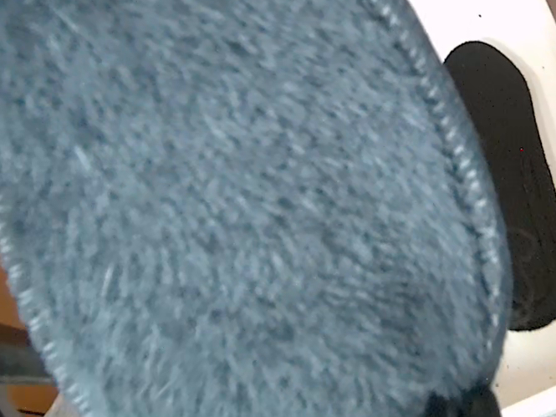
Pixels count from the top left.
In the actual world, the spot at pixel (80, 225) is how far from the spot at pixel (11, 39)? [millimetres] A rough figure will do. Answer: 32mm.
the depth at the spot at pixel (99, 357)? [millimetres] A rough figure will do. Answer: 127mm.
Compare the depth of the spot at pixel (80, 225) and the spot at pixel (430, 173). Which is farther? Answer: The spot at pixel (80, 225).
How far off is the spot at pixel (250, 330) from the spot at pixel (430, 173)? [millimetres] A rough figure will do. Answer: 44mm.
